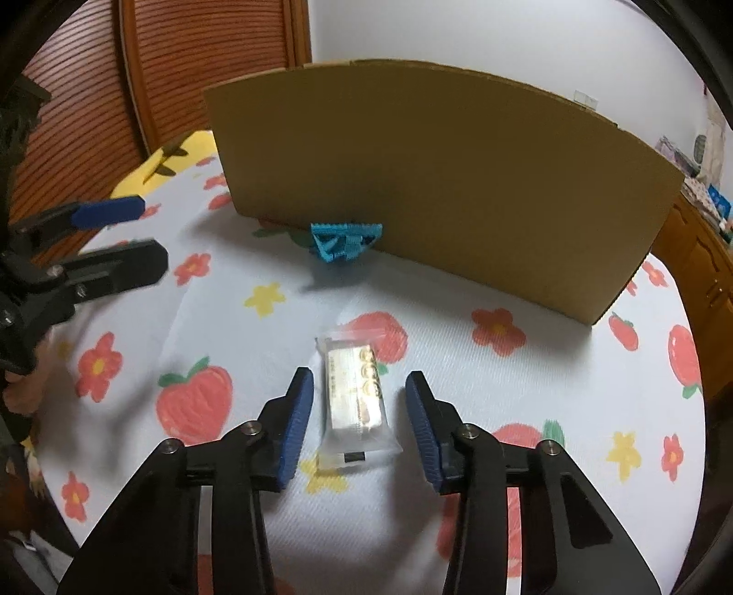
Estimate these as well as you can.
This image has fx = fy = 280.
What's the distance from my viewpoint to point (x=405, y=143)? 12.1 centimeters.
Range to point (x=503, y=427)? 11.0 centimeters.
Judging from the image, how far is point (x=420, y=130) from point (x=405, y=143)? 1.1 centimeters.
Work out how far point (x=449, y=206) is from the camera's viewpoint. 13.8 centimeters.
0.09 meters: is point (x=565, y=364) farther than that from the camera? Yes.
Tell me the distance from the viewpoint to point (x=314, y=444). 11.1 centimeters.
